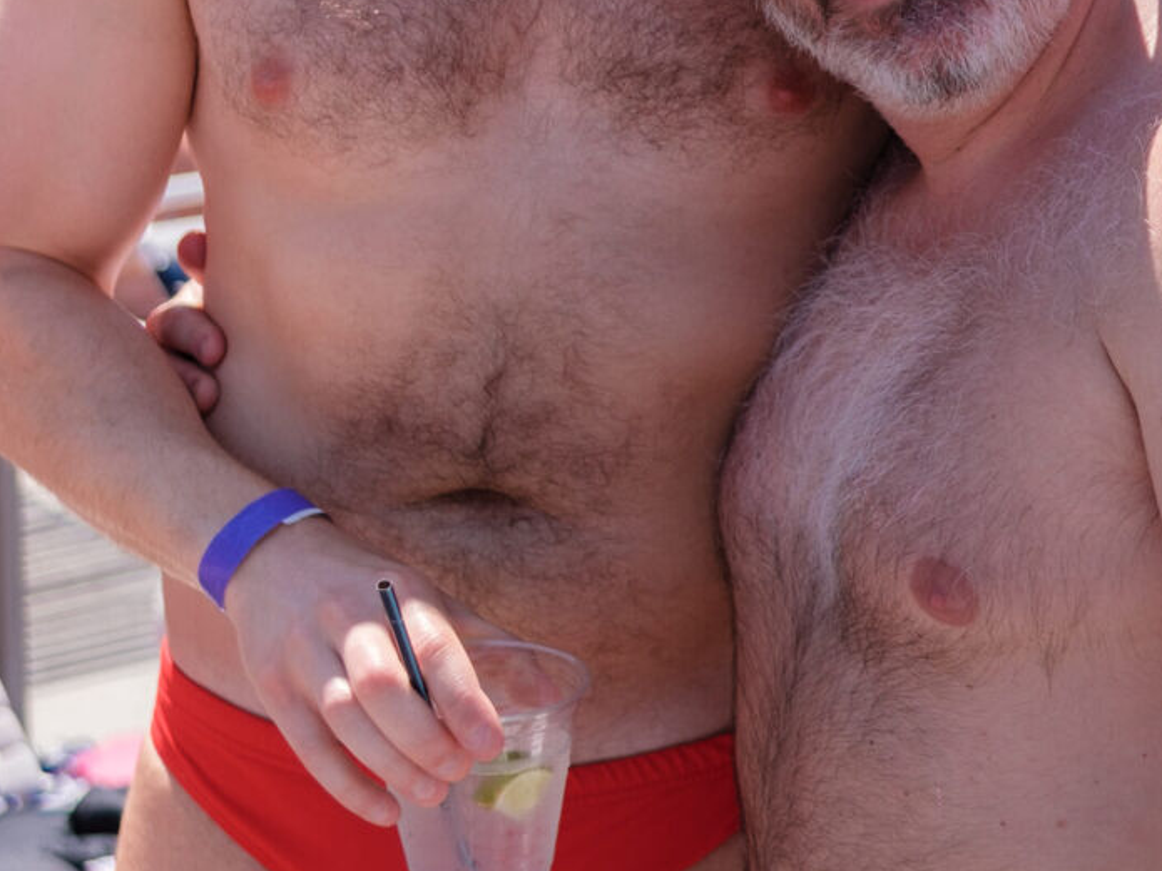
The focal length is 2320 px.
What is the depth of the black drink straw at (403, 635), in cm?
156.2
